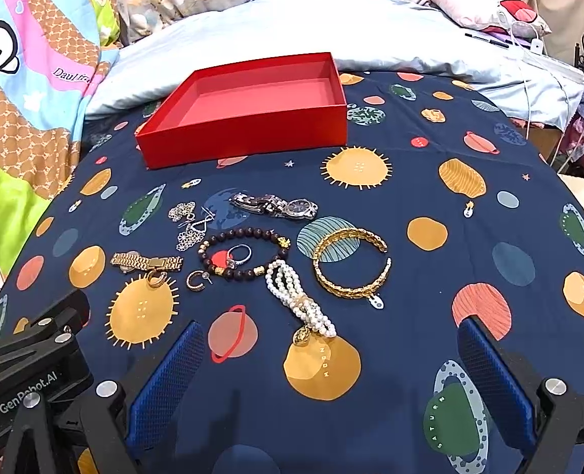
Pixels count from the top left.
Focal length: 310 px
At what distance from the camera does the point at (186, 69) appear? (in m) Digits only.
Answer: 0.525
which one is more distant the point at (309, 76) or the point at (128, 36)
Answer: point at (128, 36)
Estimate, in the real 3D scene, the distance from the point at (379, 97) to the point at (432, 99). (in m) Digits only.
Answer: 0.083
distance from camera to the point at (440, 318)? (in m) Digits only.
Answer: 0.186
